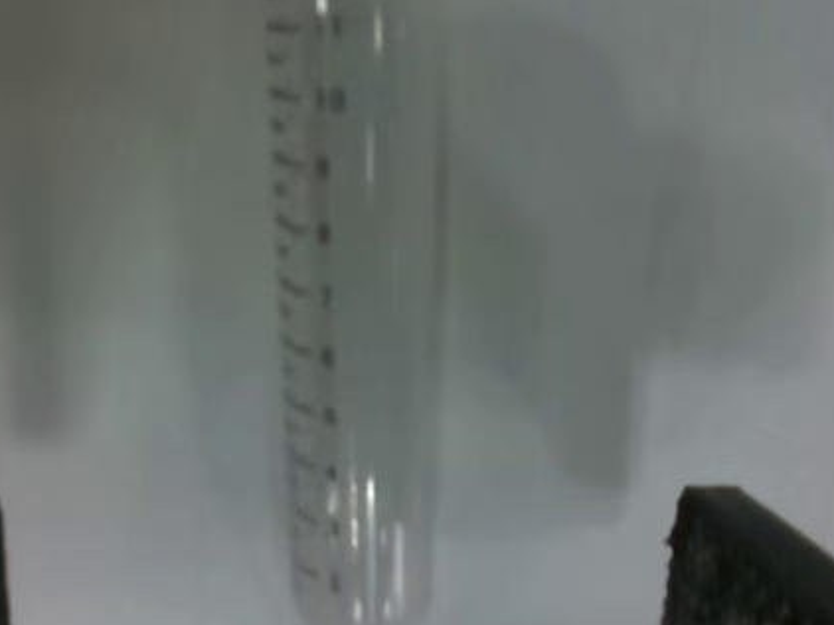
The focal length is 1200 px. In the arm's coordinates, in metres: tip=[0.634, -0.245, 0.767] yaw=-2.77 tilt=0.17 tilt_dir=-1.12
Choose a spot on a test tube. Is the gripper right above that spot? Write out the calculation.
Test tube: pixel (346, 287)
Spot straight below the gripper: (315, 478)
Error right in the picture ≈ 0.003 m
Error up in the picture ≈ 0.022 m
Picture right, in the arm's axes = (cos(yaw), sin(yaw)) = (cos(-2.77), sin(-2.77)) = (-0.932, -0.363)
Picture up, in the arm's axes = (-sin(yaw), cos(yaw)) = (0.363, -0.932)
Move = error right * picture right + error up * picture up = 0.003 * (-0.932, -0.363) + 0.022 * (0.363, -0.932) = (0.005, -0.022) m
Goal = tip + move = (0.634, -0.245) + (0.005, -0.022) = (0.639, -0.267) m
Distance to move = sqrt(0.005^2 + (-0.022)^2) = 0.023 m
Lined up (within 0.02 m)? 0.023 >= 0.02, so no
